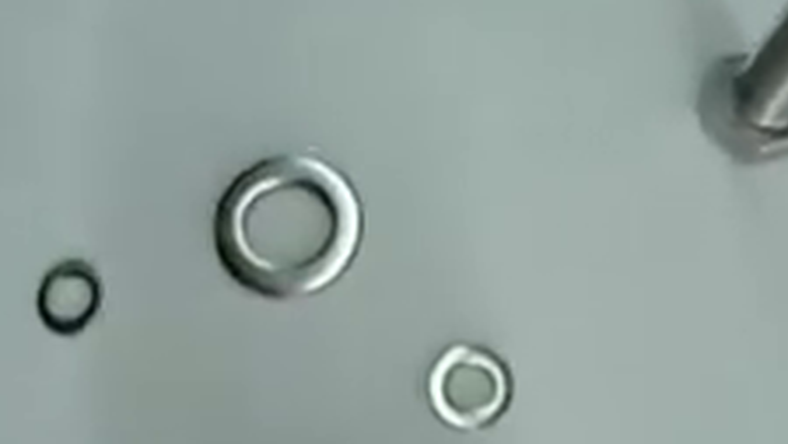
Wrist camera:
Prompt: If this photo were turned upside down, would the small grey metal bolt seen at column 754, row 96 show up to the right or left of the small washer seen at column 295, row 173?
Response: left

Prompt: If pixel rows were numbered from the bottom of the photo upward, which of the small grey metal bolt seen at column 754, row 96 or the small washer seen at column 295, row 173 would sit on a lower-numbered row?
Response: the small washer

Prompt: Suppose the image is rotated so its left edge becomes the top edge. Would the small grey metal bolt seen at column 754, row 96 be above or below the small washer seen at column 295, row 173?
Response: below

